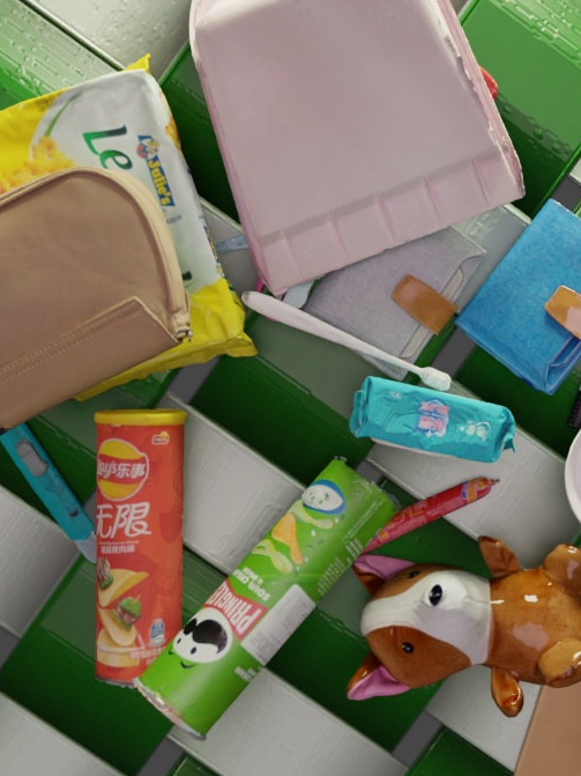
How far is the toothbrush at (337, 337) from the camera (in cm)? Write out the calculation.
Opposite edges: (241, 295), (451, 385)
True span across the view: about 18.2 cm
Span in pixels = sqrt((451 - 241)^2 + (385 - 295)^2) = 228 px
Focal length: about 1060 px
Depth = focal length * true span / span in pixels = 1060 * 18.2 / 228 = 84.6 cm
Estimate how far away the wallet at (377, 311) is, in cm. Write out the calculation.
Opposite edges: (450, 228), (372, 345)
True span across the view: about 11.4 cm
Span in pixels = sqrt((450 - 372)^2 + (345 - 228)^2) = 141 px
Depth = focal length * true span / span in pixels = 1060 * 11.4 / 141 = 85.7 cm
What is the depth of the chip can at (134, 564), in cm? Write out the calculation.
Opposite edges: (132, 409), (132, 684)
True span across the view: about 22.1 cm
Span in pixels = 684 - 409 = 275 px
Depth = focal length * true span / span in pixels = 1060 * 22.1 / 275 = 85.2 cm
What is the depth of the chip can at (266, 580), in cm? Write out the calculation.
Opposite edges: (369, 480), (164, 716)
True span across the view: about 24.5 cm
Span in pixels = sqrt((369 - 164)^2 + (716 - 480)^2) = 313 px
Depth = focal length * true span / span in pixels = 1060 * 24.5 / 313 = 83.0 cm
